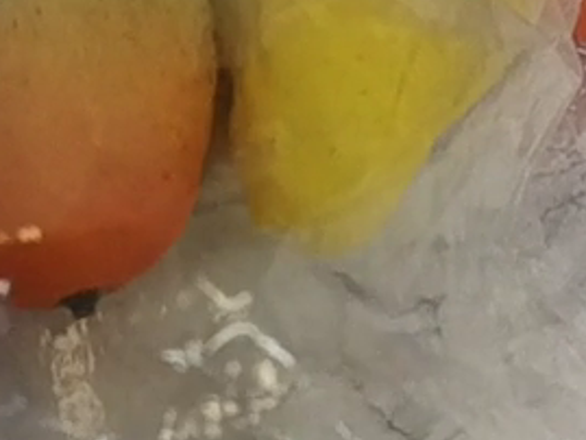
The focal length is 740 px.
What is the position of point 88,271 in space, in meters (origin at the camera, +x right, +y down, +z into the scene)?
(-0.029, 0.007, 0.103)

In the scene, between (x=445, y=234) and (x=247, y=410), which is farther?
(x=445, y=234)

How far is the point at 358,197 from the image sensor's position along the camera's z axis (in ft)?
0.36

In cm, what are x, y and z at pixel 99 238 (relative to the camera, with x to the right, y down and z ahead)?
(-2.7, 0.3, 10.0)

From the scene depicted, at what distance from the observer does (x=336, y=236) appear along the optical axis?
0.12 meters

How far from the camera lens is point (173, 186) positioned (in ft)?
0.35

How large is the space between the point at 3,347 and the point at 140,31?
0.07m

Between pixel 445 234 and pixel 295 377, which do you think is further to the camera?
pixel 445 234

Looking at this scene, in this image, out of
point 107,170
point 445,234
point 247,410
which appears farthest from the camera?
point 445,234

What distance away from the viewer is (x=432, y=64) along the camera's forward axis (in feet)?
0.35

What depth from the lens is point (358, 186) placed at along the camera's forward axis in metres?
0.11

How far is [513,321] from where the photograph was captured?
0.582 ft

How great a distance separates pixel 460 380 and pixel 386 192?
0.07 meters

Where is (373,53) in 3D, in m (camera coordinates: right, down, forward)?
(0.012, -0.024, 0.105)

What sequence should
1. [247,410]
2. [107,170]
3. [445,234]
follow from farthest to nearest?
[445,234], [247,410], [107,170]

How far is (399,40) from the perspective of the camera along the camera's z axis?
0.10m

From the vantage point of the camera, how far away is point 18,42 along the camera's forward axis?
94 mm

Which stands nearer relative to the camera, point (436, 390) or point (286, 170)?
point (286, 170)

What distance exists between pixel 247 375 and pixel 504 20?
8.6 cm

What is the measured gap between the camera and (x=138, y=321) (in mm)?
144

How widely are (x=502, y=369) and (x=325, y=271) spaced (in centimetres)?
5.2

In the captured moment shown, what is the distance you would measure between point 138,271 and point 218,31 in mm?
39

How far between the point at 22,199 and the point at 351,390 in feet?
0.29
